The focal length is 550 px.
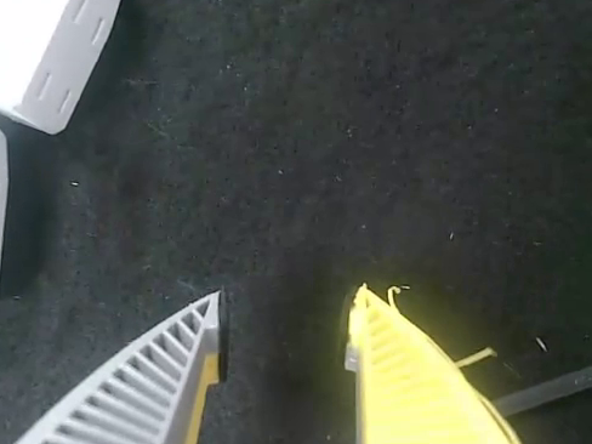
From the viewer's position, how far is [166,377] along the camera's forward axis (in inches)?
3.68

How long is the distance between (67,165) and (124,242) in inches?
1.12

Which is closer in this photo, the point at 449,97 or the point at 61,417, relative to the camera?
the point at 61,417

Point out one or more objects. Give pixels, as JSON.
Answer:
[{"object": "black cable", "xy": [584, 377]}]

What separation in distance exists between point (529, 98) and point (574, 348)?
67 mm

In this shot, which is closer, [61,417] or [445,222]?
[61,417]

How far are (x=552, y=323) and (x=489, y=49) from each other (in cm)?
7.6

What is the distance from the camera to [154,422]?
0.085 meters

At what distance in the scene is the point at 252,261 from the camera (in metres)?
0.152

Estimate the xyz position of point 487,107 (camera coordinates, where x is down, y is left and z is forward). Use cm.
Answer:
(-3.1, -5.2, 15.4)

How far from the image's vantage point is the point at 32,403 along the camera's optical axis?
0.149 metres

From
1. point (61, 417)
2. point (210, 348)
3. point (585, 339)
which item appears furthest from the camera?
point (585, 339)

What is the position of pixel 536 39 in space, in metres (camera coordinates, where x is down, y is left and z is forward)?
(-0.051, -0.067, 0.156)

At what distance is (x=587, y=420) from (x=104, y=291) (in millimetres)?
131

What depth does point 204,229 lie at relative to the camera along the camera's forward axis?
154 mm

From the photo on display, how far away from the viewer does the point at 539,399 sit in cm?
14.4

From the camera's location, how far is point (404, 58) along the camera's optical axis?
15.7 centimetres

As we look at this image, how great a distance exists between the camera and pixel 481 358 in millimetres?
146
